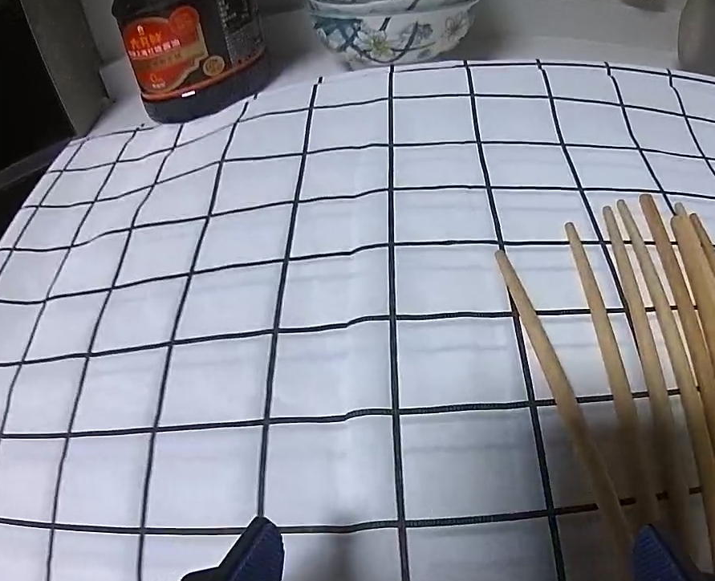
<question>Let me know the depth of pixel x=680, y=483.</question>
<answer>0.128 m</answer>
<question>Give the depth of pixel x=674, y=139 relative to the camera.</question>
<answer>0.252 m</answer>
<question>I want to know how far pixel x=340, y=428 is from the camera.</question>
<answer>0.163 m</answer>
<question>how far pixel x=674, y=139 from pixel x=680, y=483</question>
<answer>0.223 m</answer>
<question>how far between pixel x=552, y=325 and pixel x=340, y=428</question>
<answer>0.089 m</answer>
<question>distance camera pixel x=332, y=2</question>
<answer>0.275 m</answer>
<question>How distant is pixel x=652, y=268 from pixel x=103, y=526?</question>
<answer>0.249 m</answer>
